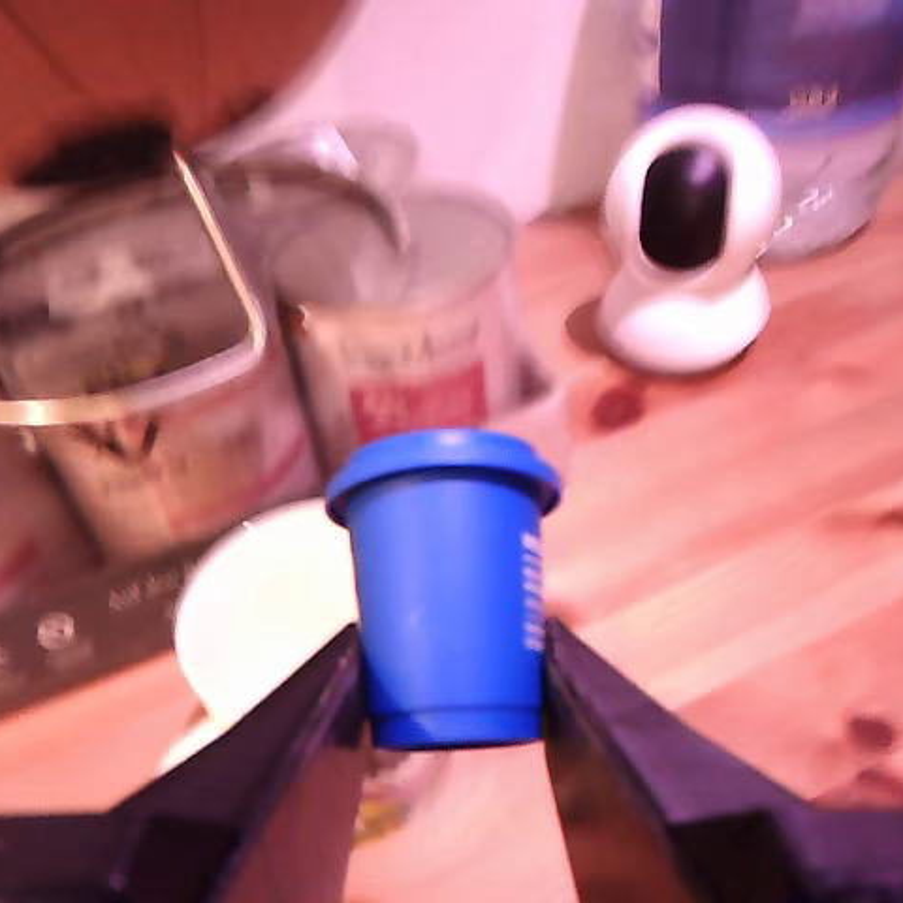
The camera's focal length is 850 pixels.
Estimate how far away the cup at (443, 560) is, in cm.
11.0
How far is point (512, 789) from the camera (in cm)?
28.9
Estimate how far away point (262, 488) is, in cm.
33.0
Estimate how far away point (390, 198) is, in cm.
36.5
